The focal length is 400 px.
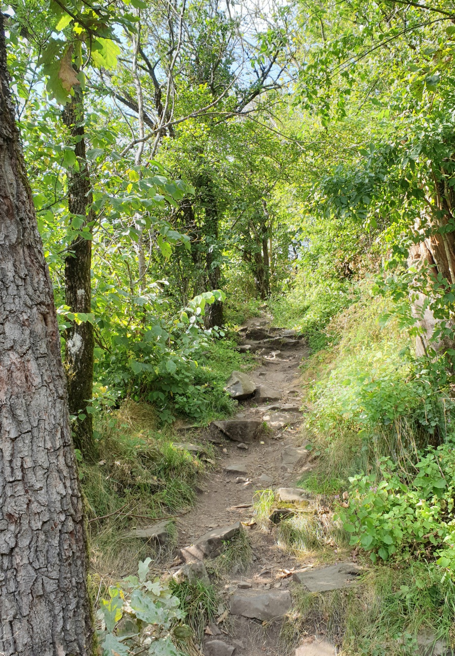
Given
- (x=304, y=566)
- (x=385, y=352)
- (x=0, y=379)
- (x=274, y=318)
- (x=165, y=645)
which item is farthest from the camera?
(x=274, y=318)

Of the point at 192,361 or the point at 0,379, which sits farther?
the point at 192,361

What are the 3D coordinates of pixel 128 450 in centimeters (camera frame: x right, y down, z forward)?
(-105, 130, 426)

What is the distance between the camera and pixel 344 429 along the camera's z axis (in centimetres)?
439

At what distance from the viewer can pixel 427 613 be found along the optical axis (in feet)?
8.09

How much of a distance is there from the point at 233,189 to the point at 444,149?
7.31 m

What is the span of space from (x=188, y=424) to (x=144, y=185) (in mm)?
3719

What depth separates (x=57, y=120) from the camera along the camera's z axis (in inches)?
147

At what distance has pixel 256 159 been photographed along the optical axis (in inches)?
384

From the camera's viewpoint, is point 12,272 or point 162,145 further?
point 162,145

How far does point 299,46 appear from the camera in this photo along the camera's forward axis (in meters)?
8.09

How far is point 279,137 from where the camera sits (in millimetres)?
10188

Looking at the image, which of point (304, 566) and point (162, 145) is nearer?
point (304, 566)

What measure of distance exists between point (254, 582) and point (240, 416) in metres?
3.24

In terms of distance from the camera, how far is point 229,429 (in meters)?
5.77

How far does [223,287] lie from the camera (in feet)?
44.1

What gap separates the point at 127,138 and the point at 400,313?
797cm

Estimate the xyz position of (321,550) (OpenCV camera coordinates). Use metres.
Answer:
(0.79, 1.86, 3.38)

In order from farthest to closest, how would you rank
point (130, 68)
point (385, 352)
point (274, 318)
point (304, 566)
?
point (274, 318) → point (130, 68) → point (385, 352) → point (304, 566)

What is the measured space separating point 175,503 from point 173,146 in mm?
7268

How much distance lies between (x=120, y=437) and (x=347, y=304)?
18.6ft

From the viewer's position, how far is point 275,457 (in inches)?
210

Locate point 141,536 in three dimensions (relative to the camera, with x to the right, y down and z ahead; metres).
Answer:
(-0.73, 1.78, 3.45)
